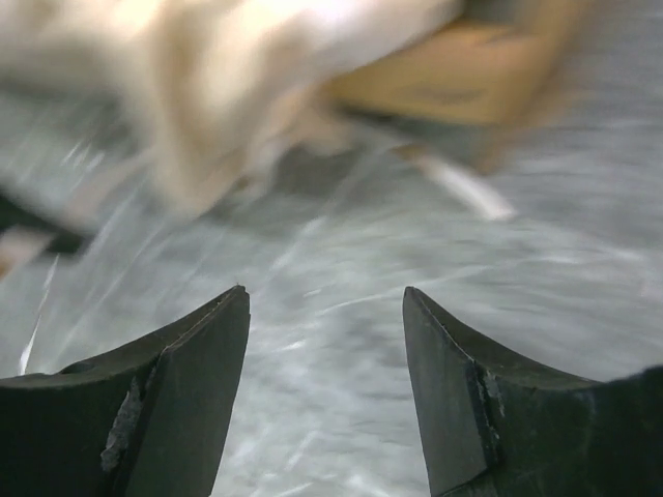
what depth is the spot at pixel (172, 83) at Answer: It's 137 millimeters away.
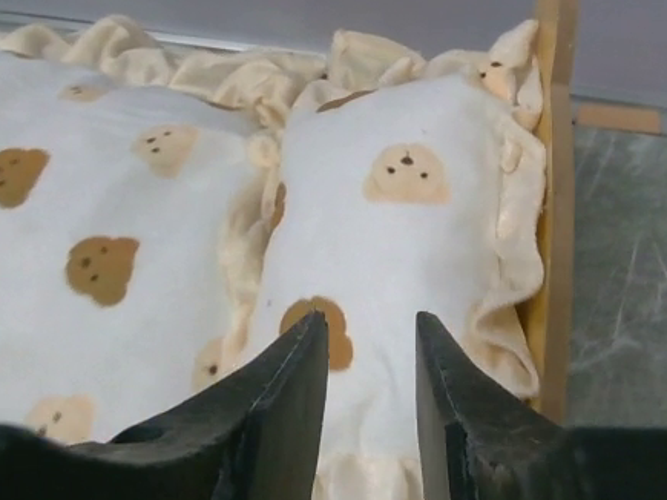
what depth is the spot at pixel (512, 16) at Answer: It's 463 millimeters away.
